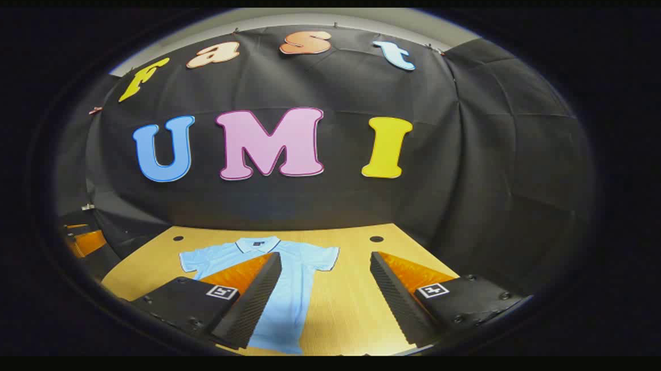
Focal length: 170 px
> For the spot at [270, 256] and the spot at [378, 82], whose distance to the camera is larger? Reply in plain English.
Seen from the camera, of the spot at [270, 256] and the spot at [378, 82] the further one is the spot at [378, 82].
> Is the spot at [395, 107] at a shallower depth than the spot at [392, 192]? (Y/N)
Y
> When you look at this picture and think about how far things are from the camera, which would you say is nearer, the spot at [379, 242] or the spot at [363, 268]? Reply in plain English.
The spot at [379, 242] and the spot at [363, 268] differ in depth, and the closer of them is the spot at [363, 268].
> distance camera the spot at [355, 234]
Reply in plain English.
The camera sees the spot at [355, 234] at a depth of 710 mm.
